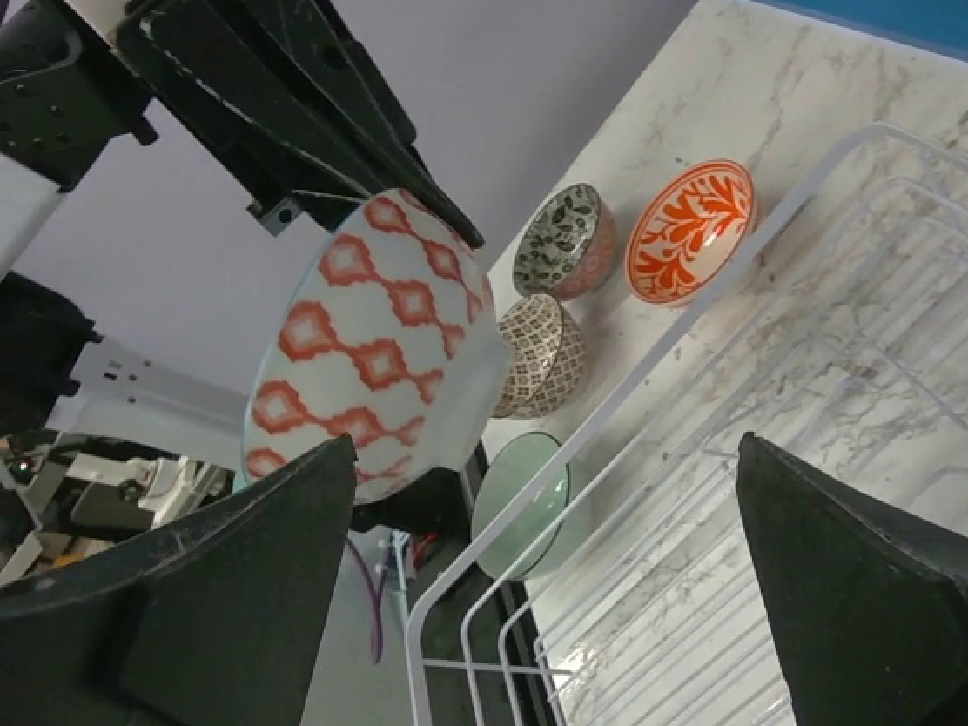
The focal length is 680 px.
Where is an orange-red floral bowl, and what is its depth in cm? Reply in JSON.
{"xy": [702, 216], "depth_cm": 52.5}
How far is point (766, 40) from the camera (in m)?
0.60
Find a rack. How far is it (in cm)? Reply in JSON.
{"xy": [911, 317], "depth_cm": 38.9}
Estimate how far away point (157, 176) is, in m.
0.73
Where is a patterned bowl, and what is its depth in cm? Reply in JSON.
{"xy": [554, 234], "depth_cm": 67.0}
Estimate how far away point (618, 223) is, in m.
0.66
